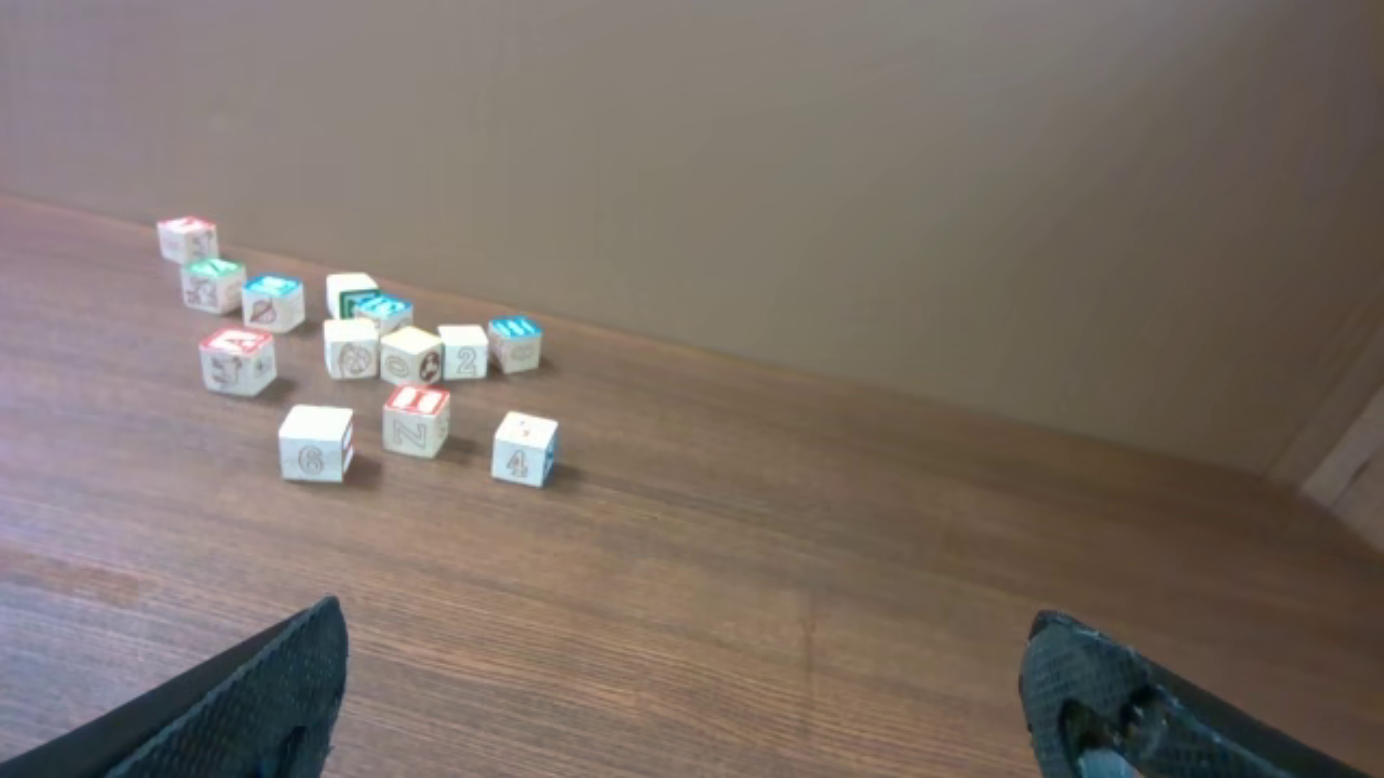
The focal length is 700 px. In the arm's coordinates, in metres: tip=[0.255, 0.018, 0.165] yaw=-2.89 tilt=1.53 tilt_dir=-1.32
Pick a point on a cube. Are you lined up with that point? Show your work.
Cube: pixel (314, 431)
Spot straight below the gripper: below the image
Error right in the image ≈ -0.169 m
Error up in the image ≈ 0.243 m
Image right, in the arm's axes = (cos(yaw), sin(yaw)) = (cos(-2.89), sin(-2.89)) = (-0.969, -0.249)
Image up, in the arm's axes = (-sin(yaw), cos(yaw)) = (0.249, -0.969)
Move = error right * image right + error up * image up = -0.169 * (-0.969, -0.249) + 0.243 * (0.249, -0.969) = (0.224, -0.193) m
Goal = tip + move = (0.255, 0.018) + (0.224, -0.193) = (0.479, -0.175) m
Length of the move = sqrt(0.224^2 + (-0.193)^2) = 0.296 m
Lined up (within 0.02 m)? 0.296 >= 0.02, so no
